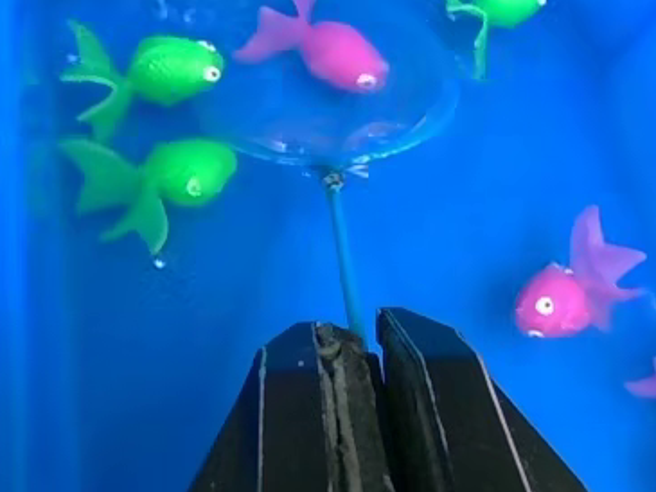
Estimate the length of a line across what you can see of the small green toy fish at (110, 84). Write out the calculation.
True size ~ 3.2 cm
Opposite edges: (61, 77), (191, 96)
Size in the image = sqrt((191 - 61)**2 + (96 - 77)**2) = 131 px
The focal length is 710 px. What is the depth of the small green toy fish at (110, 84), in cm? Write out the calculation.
Depth = focal length * true size / size in the image = 710 * 3.2 / 131 = 17.3 cm
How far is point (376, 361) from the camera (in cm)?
8.1
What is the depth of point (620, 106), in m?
0.209
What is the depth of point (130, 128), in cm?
17.0
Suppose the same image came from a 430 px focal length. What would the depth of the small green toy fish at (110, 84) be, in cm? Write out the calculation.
Depth = focal length * true size / size in the image = 430 * 3.2 / 131 = 10.5 cm
